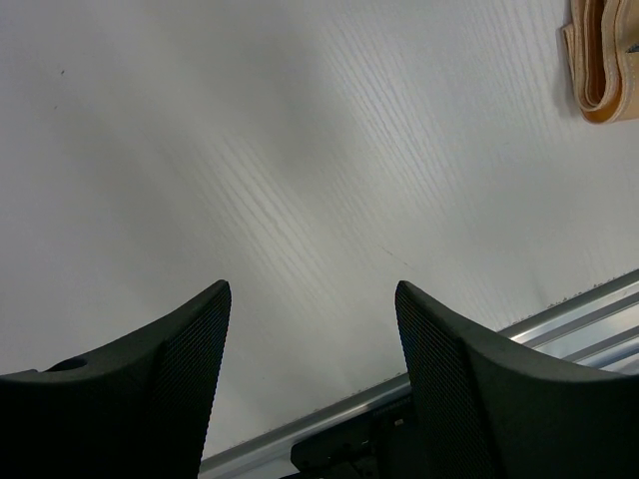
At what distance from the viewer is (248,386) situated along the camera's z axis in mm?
305

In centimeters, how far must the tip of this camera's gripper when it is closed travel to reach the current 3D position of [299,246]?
11.0

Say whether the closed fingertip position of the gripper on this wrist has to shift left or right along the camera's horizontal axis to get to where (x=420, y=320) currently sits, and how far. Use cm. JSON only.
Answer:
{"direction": "right", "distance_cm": 3.4}

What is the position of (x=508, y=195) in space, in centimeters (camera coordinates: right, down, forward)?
(11.9, -2.9, 24.6)

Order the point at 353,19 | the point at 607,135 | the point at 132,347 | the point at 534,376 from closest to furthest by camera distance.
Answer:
the point at 534,376, the point at 132,347, the point at 353,19, the point at 607,135

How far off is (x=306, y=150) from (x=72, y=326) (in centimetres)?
21.2

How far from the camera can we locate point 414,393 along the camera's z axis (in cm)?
12.6

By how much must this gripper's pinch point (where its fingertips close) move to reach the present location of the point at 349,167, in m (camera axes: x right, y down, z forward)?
(0.021, -0.063, 0.088)

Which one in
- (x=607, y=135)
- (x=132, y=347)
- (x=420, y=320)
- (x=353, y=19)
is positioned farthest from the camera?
(x=607, y=135)

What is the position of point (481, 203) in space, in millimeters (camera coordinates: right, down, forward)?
(102, -24, 248)

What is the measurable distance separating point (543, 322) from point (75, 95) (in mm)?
339

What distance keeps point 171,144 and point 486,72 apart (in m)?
0.185

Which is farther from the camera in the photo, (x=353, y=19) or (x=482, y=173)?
(x=482, y=173)

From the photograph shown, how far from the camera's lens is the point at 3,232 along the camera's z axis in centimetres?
25.1

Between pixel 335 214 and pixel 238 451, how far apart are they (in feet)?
0.753

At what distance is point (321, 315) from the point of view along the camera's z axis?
0.280 m

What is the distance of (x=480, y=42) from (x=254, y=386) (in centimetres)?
27.8

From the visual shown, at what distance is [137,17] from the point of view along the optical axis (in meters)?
0.203

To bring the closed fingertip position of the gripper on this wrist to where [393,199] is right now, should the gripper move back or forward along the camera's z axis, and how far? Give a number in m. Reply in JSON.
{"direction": "forward", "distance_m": 0.097}

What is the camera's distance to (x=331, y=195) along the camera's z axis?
0.244 metres

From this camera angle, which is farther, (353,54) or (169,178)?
(169,178)

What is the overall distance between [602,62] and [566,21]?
29 mm

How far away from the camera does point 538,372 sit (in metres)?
0.066

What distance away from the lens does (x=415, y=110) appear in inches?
8.83

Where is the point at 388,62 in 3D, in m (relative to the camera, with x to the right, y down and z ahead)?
(0.038, -0.099, 0.214)

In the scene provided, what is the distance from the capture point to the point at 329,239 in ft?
0.841

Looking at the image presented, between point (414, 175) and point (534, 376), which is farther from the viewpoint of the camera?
point (414, 175)
